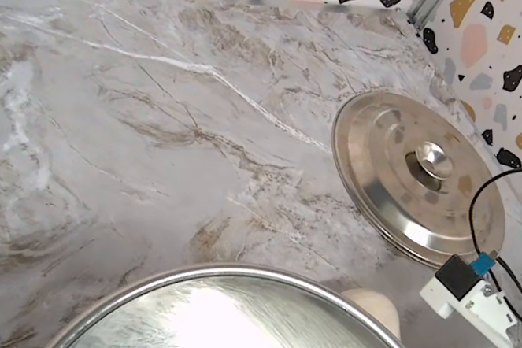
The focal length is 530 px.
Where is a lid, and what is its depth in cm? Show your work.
Location: (415, 171)
Endpoints: (344, 106), (469, 232)
Apparent size = √((469 − 344)² + (232 − 106)²) = 177 px
Actual size ≈ 21.4 cm
Distance = focal length × actual size ÷ apparent size = 530 × 21.4 ÷ 177 = 64.1 cm
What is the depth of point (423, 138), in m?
0.697
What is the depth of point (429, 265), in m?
0.609
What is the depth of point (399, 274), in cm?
58.4
